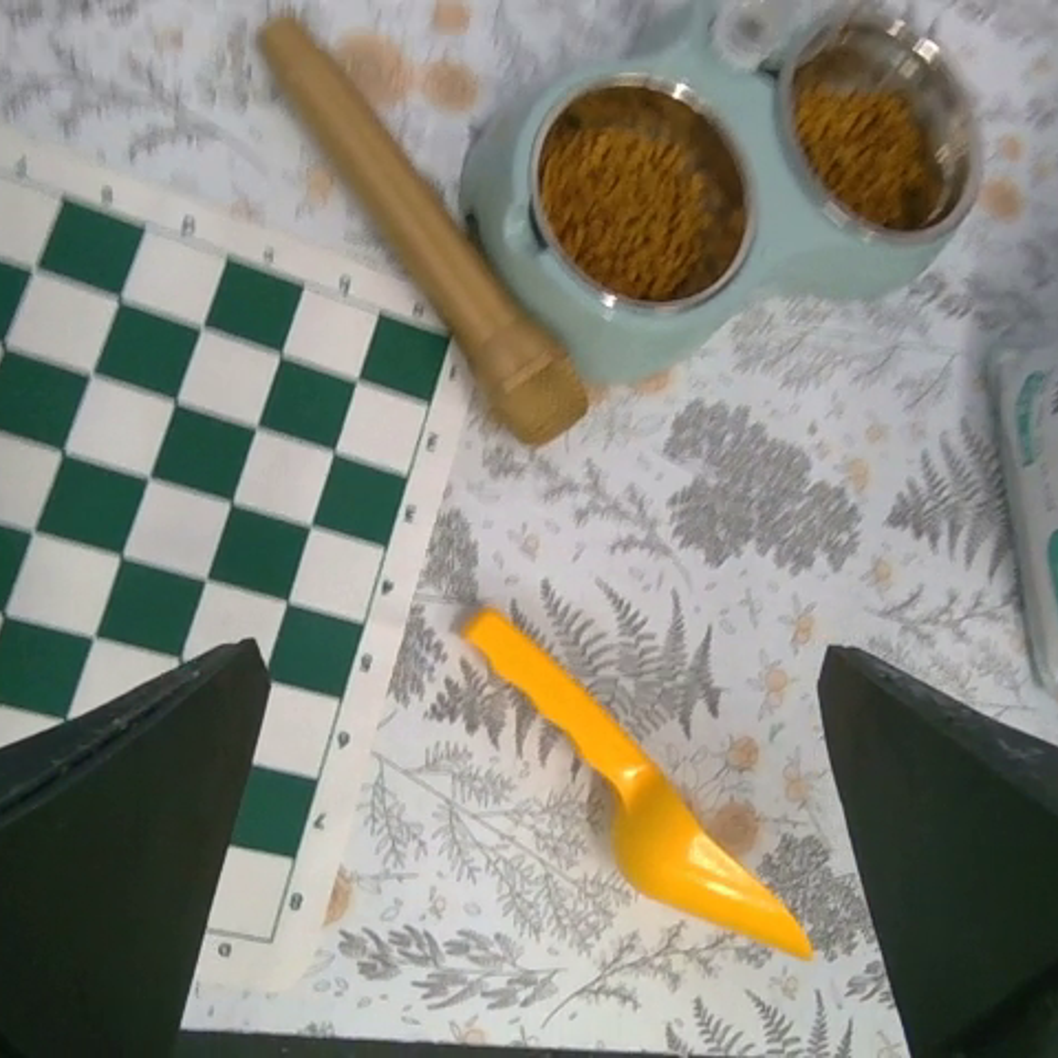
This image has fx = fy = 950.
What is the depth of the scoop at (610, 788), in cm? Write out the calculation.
Real span ≈ 19.9 cm
Endpoints: (464, 626), (747, 938)
Span in pixels = sqrt((747 - 464)^2 + (938 - 626)^2) = 421 px
Depth = focal length * real span / span in pixels = 950 * 19.9 / 421 = 44.9 cm
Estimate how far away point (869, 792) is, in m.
0.126
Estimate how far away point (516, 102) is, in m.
0.499
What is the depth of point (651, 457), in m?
0.505
